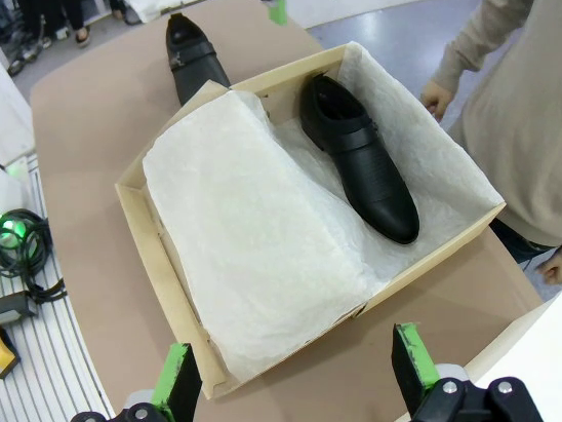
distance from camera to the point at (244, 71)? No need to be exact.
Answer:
0.66 m
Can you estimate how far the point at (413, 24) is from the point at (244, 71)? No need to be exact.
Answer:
1.63 m
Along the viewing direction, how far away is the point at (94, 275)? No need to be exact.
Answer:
0.52 m
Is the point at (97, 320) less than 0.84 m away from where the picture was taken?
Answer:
yep
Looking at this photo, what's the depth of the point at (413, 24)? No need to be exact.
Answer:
1.84 m
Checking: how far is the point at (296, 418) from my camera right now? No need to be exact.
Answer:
0.39 m
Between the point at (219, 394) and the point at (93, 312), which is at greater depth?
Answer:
the point at (93, 312)
